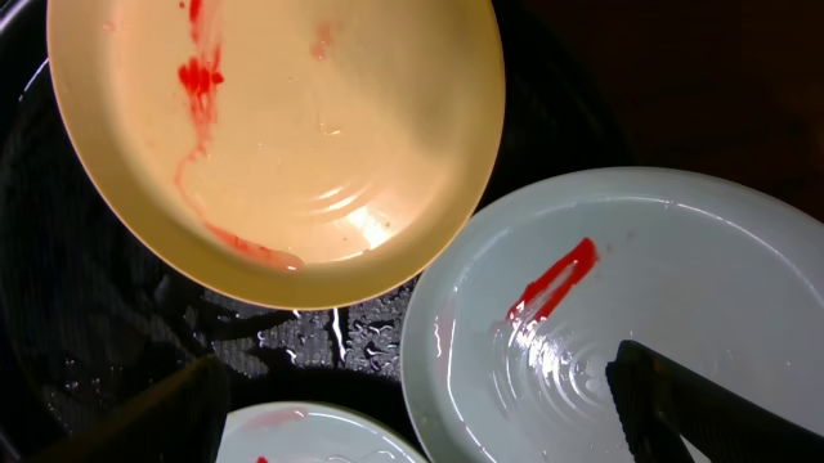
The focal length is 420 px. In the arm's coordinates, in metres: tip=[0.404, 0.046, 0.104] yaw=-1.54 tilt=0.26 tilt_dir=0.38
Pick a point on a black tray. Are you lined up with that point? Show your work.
Black tray: pixel (110, 320)
Spot straight below the gripper: (427, 271)
Offset right in the picture ~ -0.179 m
Offset up in the picture ~ -0.041 m
Picture right, in the arm's axes = (cos(yaw), sin(yaw)) = (cos(-1.54), sin(-1.54)) = (0.031, -1.000)
Picture up, in the arm's axes = (-sin(yaw), cos(yaw)) = (1.000, 0.031)
Move = offset right * picture right + offset up * picture up = -0.179 * (0.031, -1.000) + (-0.041) * (1.000, 0.031) = (-0.047, 0.178) m
Goal = tip + move = (0.404, 0.046) + (-0.047, 0.178) = (0.357, 0.224) m
Distance to move = sqrt((-0.047)**2 + 0.178**2) = 0.184 m
Lined up (within 0.02 m)? 0.184 >= 0.02, so no
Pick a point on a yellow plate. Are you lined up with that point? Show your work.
Yellow plate: pixel (285, 122)
Spot straight below the gripper: (427, 271)
Offset right in the picture ~ -0.064 m
Offset up in the picture ~ 0.064 m
Picture right, in the arm's axes = (cos(yaw), sin(yaw)) = (cos(-1.54), sin(-1.54)) = (0.031, -1.000)
Picture up, in the arm's axes = (-sin(yaw), cos(yaw)) = (1.000, 0.031)
Move = offset right * picture right + offset up * picture up = -0.064 * (0.031, -1.000) + 0.064 * (1.000, 0.031) = (0.062, 0.066) m
Goal = tip + move = (0.404, 0.046) + (0.062, 0.066) = (0.466, 0.112) m
Distance to move = sqrt(0.062**2 + 0.066**2) = 0.091 m
Lined up (within 0.02 m)? 0.091 >= 0.02, so no
